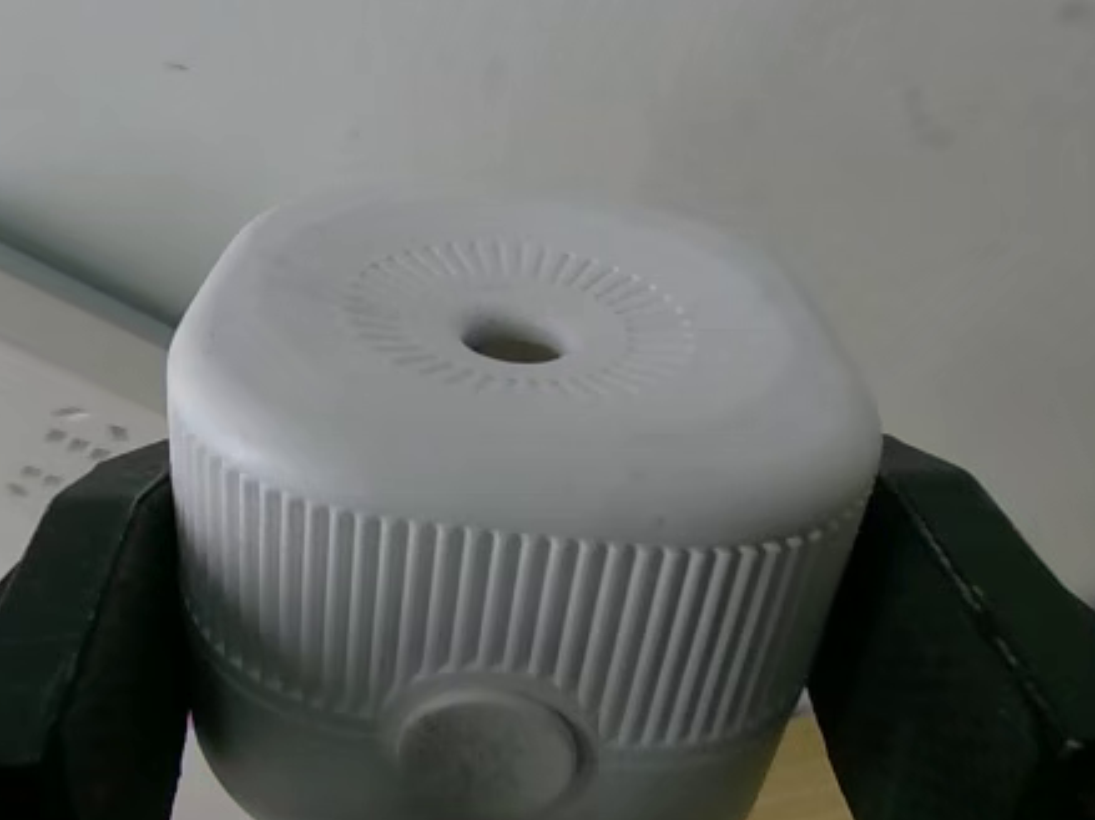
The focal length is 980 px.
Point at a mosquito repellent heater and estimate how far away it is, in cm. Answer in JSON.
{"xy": [517, 502], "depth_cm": 6.4}
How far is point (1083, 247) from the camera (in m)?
0.20
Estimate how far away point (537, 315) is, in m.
0.09
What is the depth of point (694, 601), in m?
0.07
